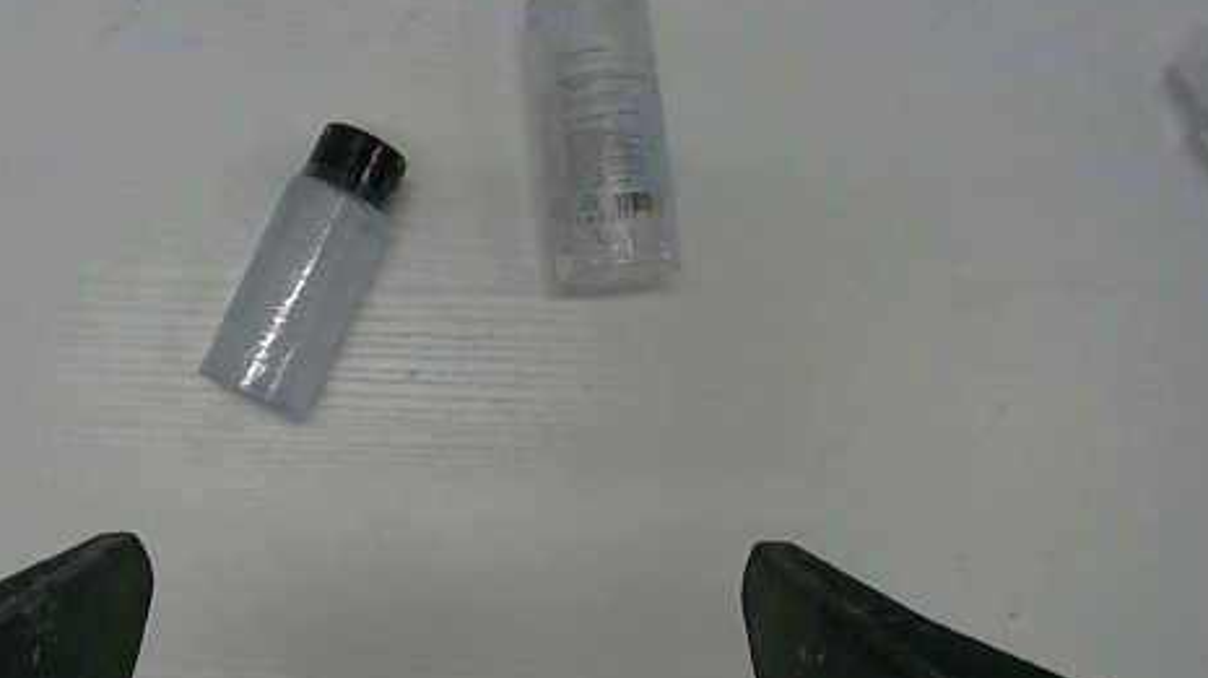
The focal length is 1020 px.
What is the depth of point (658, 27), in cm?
35.4
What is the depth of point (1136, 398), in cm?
36.7
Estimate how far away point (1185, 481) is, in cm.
36.7
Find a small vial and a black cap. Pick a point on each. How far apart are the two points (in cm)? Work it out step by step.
Small vial: pixel (323, 245), depth: about 31.1 cm
Black cap: pixel (352, 159), depth: about 31.3 cm
Gap in the image plane: about 2.8 cm
Depth gap = 31.3 - 31.1 = 0.2 cm
Straight-line distance = sqrt(gap in the image plane^2 + depth gap^2) = sqrt(2.8^2 + 0.2^2) = 2.8 cm
